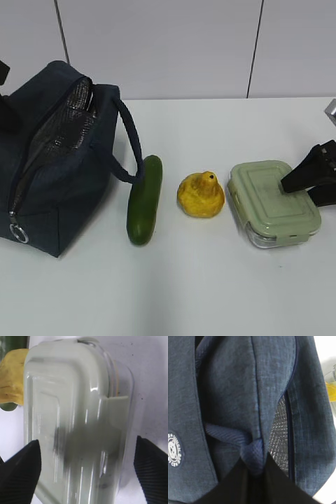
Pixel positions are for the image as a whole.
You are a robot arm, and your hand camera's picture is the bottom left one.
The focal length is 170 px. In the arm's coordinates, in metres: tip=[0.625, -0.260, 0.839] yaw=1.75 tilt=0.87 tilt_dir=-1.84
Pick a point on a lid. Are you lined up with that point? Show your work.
Lid: at (78, 424)
Spot straight below the gripper: (88, 451)
Gap right in the image ≈ 0.010 m, after correcting for the viewing angle (in raw pixels, the point is left of the landing spot)
Gap up in the image ≈ 0.022 m
Image right, in the arm's axes = (cos(yaw), sin(yaw)) = (cos(1.75), sin(1.75)) = (-0.178, 0.984)
Image up, in the arm's axes = (-sin(yaw), cos(yaw)) = (-0.984, -0.178)
Move = gap right × image right + gap up × image up = 0.010 × (-0.178, 0.984) + 0.022 × (-0.984, -0.178) = (-0.023, 0.006) m
Target = tip + move = (0.625, -0.260) + (-0.023, 0.006) = (0.602, -0.254) m
Distance to move = √((-0.023)² + 0.006²) = 0.024 m
Lined up (within 0.02 m)? 0.024 ≥ 0.02, so no
